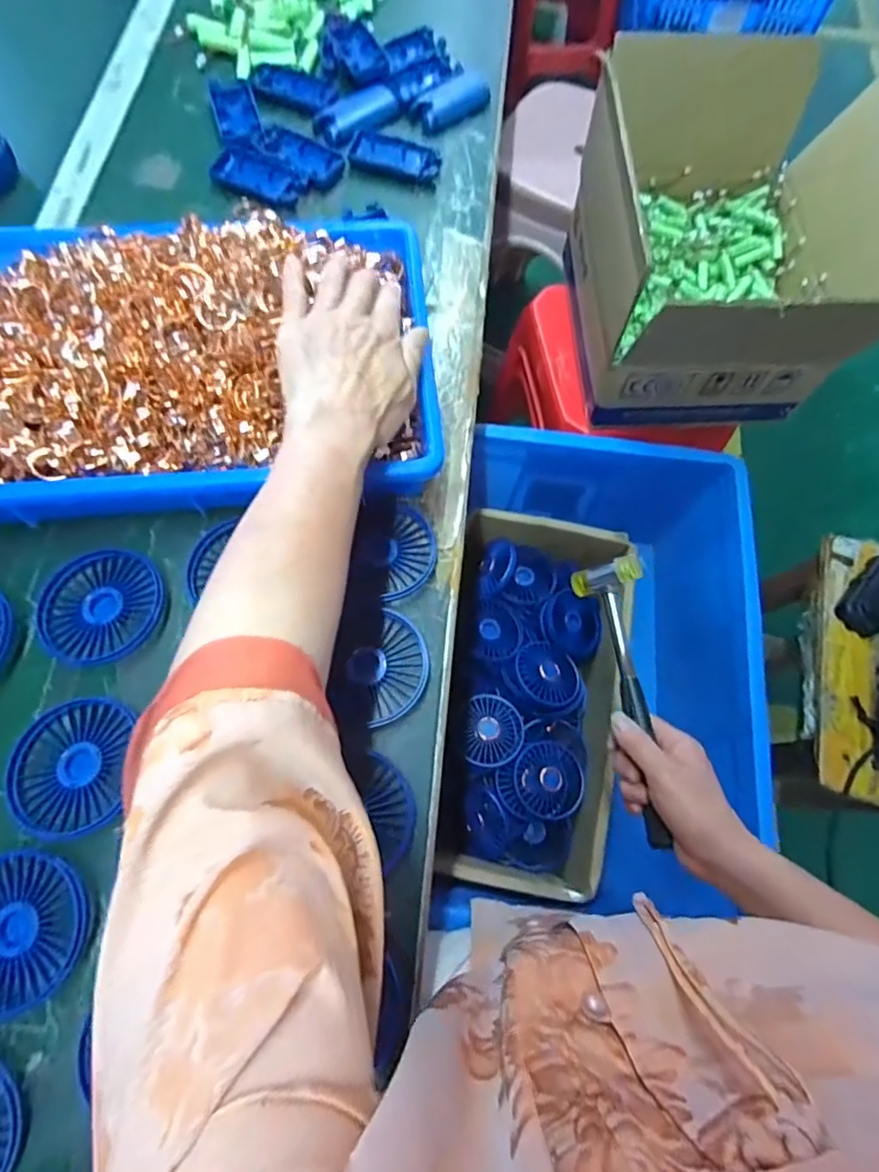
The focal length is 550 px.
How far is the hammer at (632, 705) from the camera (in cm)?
46.8
